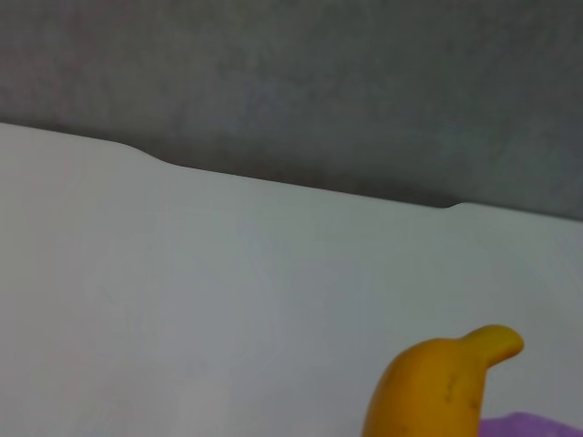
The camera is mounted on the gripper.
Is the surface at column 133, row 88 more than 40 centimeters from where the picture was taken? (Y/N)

Y

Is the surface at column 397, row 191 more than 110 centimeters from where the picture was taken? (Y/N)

N

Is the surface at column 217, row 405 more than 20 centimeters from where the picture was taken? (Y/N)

Y

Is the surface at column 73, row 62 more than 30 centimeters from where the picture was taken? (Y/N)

Y

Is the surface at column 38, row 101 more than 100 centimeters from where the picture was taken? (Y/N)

N

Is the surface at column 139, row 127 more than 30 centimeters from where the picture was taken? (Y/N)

Y

